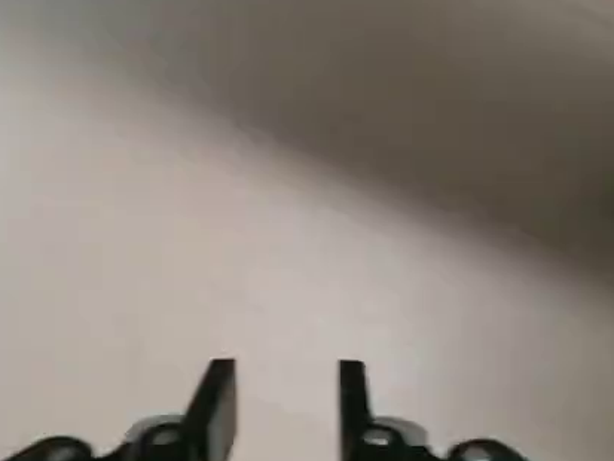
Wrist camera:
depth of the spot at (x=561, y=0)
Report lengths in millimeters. around 367 mm
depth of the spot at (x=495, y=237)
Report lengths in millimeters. around 402 mm
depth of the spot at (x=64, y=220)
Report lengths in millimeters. around 402 mm
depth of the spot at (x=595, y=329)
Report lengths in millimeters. around 417 mm
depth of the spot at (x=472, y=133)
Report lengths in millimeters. around 387 mm
